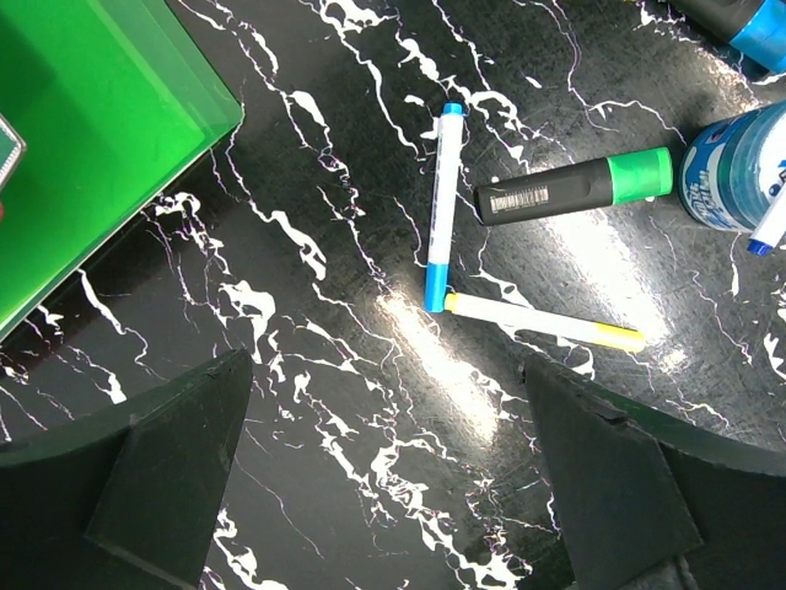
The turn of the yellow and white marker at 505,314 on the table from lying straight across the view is 11°.
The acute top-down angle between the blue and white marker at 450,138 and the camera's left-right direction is 86°.
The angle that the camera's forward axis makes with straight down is 12°.
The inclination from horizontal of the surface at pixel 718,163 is 89°.
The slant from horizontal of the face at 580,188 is 7°.
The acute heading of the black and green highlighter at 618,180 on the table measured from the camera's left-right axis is 11°.
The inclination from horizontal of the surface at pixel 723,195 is 89°.
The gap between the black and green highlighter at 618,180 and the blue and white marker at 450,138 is 1.1 cm.
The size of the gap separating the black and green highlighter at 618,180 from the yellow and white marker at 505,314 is 4.4 cm.
